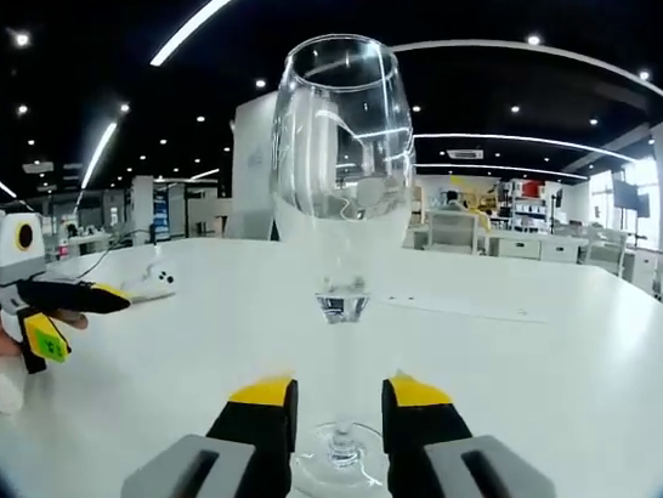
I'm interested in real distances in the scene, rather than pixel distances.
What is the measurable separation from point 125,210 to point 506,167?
8176 mm

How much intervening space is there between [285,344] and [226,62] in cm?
325.1

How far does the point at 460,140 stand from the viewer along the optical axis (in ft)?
13.033

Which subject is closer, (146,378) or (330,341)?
(146,378)

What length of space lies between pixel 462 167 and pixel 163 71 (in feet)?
16.893

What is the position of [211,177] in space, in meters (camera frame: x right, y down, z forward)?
(-2.443, -1.448, 4.697)

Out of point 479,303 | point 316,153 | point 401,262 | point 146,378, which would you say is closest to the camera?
point 316,153

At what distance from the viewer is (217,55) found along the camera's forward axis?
207.2cm

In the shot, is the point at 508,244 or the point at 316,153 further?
the point at 508,244

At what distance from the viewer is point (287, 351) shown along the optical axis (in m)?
0.269

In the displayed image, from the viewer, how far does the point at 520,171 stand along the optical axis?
157.59 inches

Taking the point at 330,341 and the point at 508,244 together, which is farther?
the point at 508,244

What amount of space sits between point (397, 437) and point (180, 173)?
5874mm

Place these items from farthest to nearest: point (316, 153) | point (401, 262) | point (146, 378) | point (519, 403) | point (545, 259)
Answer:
point (545, 259) → point (401, 262) → point (146, 378) → point (519, 403) → point (316, 153)

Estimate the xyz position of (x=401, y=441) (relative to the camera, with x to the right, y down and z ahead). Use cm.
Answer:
(2.1, 5.8, 5.9)

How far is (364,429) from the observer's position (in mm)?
155

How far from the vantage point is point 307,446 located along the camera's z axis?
138mm

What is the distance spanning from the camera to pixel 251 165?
2.876 meters

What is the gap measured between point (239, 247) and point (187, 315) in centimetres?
72.5

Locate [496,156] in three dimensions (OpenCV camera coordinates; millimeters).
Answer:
(3179, -1816, 4003)

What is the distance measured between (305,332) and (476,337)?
225 mm

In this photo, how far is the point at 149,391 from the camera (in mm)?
166

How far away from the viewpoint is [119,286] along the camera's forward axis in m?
0.448
